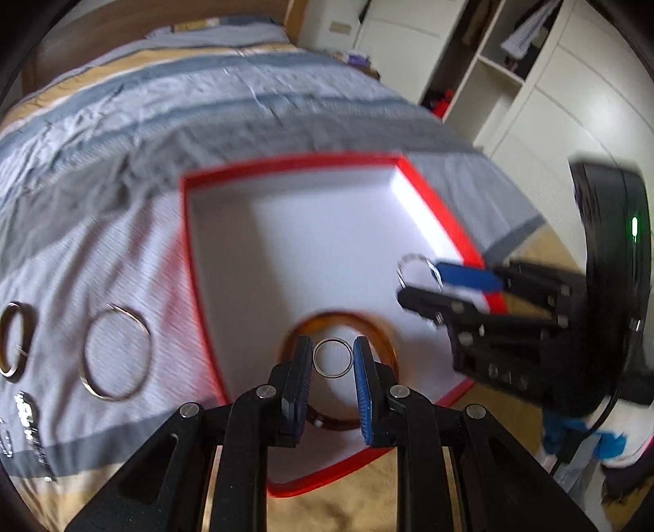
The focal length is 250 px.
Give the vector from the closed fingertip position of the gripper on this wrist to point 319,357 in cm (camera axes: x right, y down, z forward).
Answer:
(-0.8, 1.5, 2.5)

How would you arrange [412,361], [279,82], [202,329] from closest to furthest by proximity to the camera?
[202,329], [412,361], [279,82]

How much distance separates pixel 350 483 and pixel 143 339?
15.8 centimetres

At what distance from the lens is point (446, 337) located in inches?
7.27

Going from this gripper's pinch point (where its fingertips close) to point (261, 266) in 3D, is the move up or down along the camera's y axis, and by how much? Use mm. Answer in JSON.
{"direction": "up", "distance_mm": 44}

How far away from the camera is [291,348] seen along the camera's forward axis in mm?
149

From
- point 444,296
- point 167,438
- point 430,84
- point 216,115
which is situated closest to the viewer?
point 167,438

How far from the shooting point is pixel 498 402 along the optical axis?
164 mm

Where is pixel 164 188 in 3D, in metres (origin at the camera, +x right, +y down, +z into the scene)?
(-0.164, -0.088, 0.196)

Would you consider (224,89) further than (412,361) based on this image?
Yes

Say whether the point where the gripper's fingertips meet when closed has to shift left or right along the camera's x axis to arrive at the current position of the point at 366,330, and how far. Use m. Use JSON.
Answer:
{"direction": "right", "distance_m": 0.023}

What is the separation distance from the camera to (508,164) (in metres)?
0.890

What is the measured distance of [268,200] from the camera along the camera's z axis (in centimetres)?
20.5

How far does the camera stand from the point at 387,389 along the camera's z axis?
0.260 feet

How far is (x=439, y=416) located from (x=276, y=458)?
0.326 ft

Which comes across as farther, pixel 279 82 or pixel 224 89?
pixel 279 82

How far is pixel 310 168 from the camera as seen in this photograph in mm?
202

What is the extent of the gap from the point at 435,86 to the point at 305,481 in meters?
1.774

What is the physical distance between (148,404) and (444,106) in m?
1.674

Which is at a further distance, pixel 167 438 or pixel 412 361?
pixel 412 361

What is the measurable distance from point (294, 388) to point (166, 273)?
139mm

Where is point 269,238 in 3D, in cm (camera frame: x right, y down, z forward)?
(-4.8, -3.1, 18.8)

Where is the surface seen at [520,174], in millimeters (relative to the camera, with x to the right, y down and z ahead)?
(876, -482, 856)

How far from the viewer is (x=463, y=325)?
4.52 inches

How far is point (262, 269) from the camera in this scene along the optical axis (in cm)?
17.3

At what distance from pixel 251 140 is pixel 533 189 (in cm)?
118.8

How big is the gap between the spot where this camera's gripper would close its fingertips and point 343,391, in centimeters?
4.0
